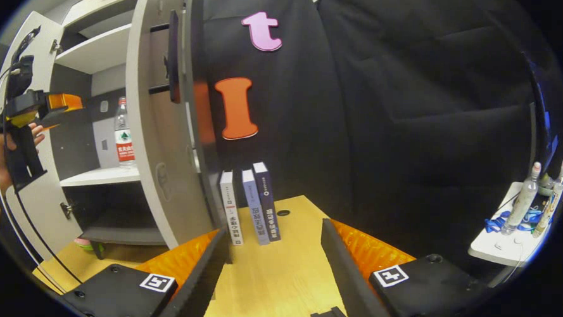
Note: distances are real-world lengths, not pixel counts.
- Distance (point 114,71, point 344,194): 134.5 centimetres
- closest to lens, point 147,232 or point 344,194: point 147,232
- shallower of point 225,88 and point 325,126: point 225,88
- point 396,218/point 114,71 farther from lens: point 396,218
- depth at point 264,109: 90.6 centimetres
